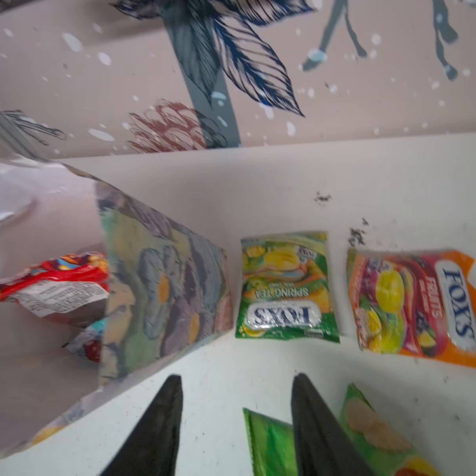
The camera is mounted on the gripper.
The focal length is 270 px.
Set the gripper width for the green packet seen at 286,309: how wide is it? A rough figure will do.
0.12 m

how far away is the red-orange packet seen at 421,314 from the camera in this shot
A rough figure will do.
0.31 m

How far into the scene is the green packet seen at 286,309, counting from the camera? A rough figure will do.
0.35 m

